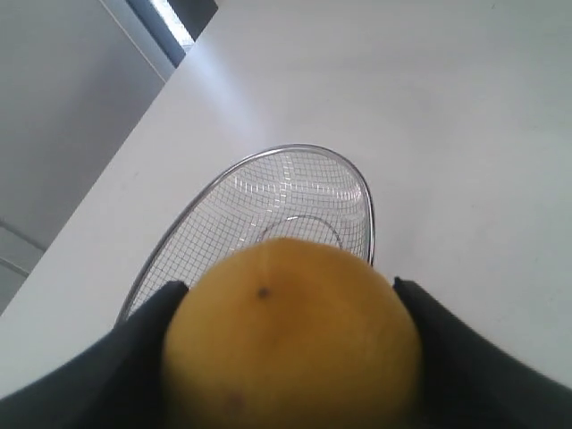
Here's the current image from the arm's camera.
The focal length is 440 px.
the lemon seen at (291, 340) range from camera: 3.0 inches
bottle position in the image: can't see any bottle
